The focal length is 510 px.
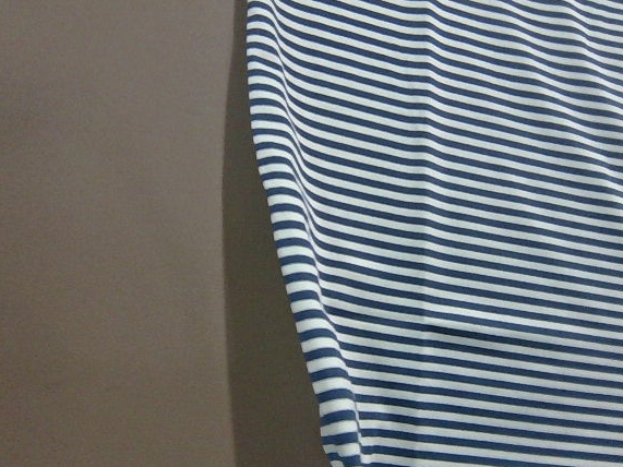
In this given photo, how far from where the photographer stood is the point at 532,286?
0.748 feet

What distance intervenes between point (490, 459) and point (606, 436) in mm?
57

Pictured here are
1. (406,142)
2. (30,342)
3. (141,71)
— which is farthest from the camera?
(406,142)

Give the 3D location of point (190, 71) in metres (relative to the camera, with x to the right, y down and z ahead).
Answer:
(-0.050, -0.066, 0.209)

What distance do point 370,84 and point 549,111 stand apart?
9.1cm

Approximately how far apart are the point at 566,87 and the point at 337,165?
0.424 feet

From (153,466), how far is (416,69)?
0.201m

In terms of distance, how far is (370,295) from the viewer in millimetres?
211

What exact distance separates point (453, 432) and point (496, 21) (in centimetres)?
19.6

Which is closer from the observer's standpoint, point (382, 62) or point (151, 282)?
point (151, 282)

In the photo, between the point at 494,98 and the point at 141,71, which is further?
the point at 494,98

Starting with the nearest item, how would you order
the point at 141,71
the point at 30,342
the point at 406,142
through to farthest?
the point at 30,342
the point at 141,71
the point at 406,142

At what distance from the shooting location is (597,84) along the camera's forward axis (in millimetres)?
256

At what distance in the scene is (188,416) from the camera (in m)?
0.191

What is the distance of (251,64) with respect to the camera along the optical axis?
0.688 ft

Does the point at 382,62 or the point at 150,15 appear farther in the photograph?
the point at 382,62

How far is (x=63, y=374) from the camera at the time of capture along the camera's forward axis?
18.5 centimetres

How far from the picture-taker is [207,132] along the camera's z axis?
0.680 ft

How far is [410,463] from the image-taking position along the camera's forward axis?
0.663ft

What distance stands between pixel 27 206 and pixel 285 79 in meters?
0.114

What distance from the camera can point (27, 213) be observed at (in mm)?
190

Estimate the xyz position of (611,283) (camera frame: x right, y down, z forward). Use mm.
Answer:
(141, 23, 236)

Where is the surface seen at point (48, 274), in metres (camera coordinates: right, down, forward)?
(-0.097, 0.015, 0.189)
